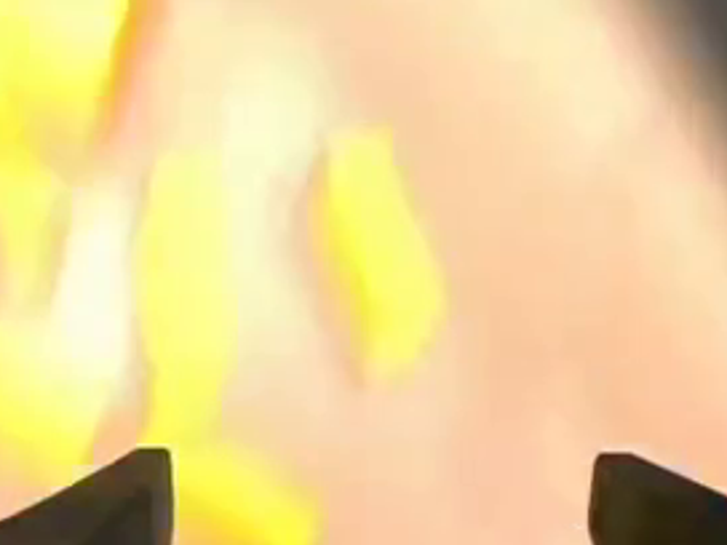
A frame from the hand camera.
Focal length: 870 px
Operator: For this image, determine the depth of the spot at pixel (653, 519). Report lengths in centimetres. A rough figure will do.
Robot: I'd estimate 9 cm.
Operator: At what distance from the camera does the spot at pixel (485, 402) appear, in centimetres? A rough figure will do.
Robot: Roughly 36 cm.
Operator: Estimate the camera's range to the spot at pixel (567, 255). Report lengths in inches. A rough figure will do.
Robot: Approximately 15 in.
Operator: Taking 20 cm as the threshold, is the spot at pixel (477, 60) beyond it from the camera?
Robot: Yep
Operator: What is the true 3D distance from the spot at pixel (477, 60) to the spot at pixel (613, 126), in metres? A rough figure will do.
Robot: Roughly 0.07 m.
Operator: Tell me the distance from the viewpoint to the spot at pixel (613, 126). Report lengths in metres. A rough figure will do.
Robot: 0.39 m or so.
